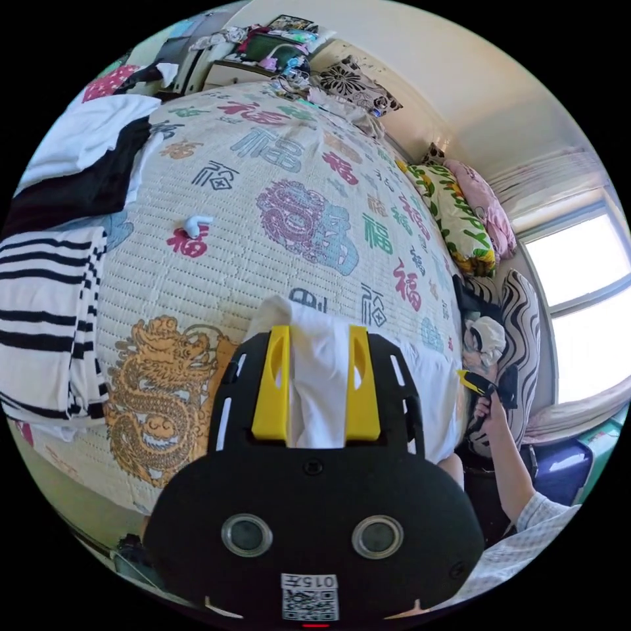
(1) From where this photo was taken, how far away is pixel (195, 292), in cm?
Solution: 14.4 centimetres
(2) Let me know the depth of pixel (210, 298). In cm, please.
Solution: 15.1 centimetres
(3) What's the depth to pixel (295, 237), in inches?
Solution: 8.5 inches
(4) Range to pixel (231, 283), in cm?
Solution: 16.4 centimetres
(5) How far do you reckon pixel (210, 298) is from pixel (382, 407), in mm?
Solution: 160 millimetres
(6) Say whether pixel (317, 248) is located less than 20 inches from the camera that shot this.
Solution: yes
